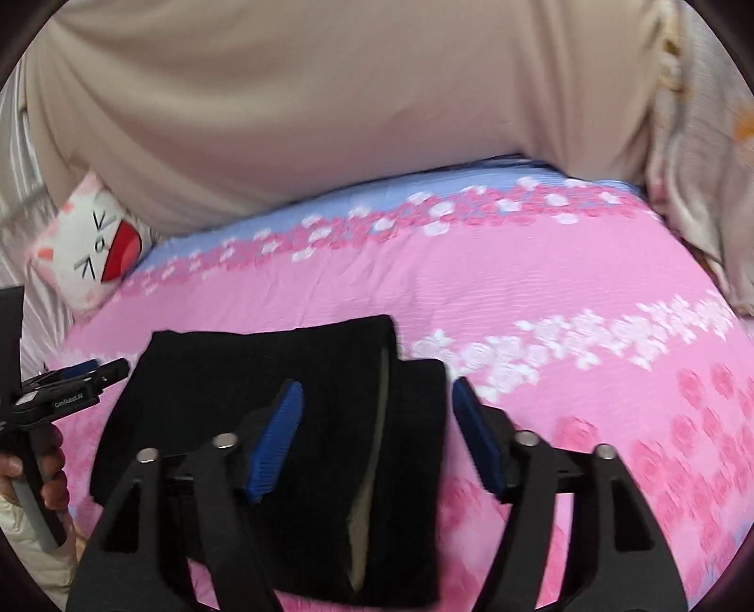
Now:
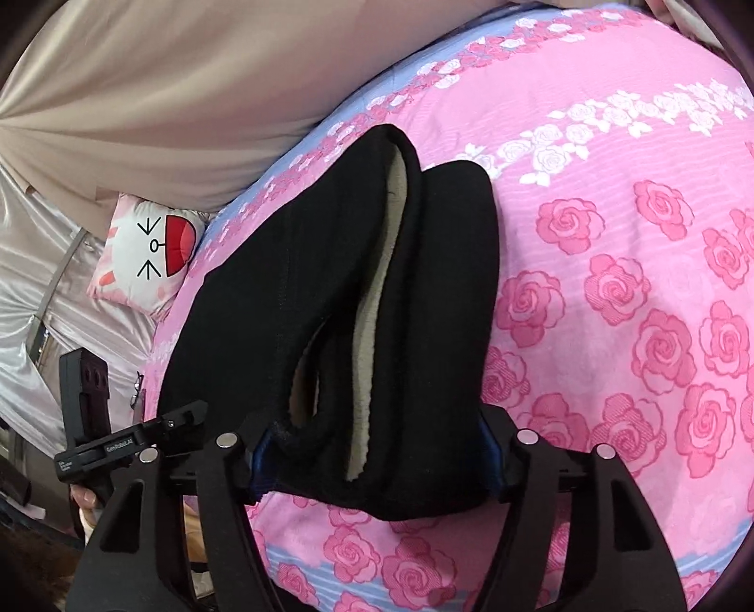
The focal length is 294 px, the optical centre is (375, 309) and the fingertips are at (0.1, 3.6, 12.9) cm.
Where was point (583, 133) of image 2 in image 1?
[540, 357]
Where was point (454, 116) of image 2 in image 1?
[433, 284]
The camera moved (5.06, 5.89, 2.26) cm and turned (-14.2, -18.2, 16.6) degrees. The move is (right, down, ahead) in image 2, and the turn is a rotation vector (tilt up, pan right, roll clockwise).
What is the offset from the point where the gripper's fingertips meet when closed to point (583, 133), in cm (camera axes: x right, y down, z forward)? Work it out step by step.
Match in image 1: (540, 357)
Lens distortion: too large to triangulate
Depth by eye: about 12.7 cm
Right of the camera: about 13.5 cm
Down from the camera: about -11.4 cm
Offset = (right, down, depth) - fingertips = (13.5, -11.4, 12.7) - (0.1, 3.6, 12.9) = (13.4, -15.0, -0.2) cm
Would closing now pinch that exact spot? no
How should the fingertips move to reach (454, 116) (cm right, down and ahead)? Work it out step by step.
Match in image 1: (433, 284)
Lens distortion: too large to triangulate
Depth by eye: about 22.5 cm
Right of the camera: about 7.5 cm
Down from the camera: about -18.2 cm
Offset = (right, down, depth) - fingertips = (7.5, -18.2, 22.5) - (0.1, 3.6, 12.9) = (7.4, -21.8, 9.6) cm
Would closing now pinch that exact spot? no
